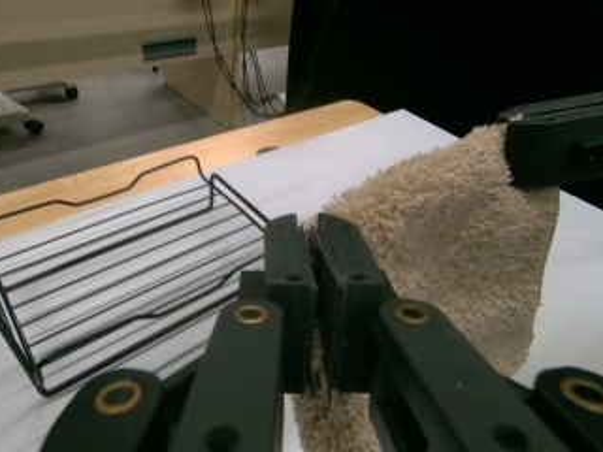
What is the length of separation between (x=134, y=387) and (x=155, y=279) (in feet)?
0.974

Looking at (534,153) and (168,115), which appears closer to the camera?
(534,153)

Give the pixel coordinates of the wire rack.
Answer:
(121, 274)

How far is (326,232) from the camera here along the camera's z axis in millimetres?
98

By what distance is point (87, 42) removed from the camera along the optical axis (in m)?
1.240

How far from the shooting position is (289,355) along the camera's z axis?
0.082 m

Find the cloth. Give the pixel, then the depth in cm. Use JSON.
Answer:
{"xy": [432, 236], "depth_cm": 14.0}

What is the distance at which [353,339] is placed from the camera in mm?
80

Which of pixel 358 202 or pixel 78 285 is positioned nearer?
pixel 358 202

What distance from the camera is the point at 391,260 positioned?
0.132 metres

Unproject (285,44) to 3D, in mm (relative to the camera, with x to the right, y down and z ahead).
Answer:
(-72, -791, 1775)

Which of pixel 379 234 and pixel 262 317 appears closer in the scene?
pixel 262 317

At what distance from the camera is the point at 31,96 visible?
1.790 m

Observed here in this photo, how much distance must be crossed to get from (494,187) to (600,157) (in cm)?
3.4

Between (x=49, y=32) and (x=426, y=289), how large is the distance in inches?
55.69

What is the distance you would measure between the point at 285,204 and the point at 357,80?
1267mm

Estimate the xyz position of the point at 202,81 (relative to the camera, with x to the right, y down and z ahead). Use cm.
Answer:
(-45.0, -65.4, 182.1)

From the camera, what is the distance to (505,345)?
0.172 metres

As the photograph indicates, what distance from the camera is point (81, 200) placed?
0.423 metres
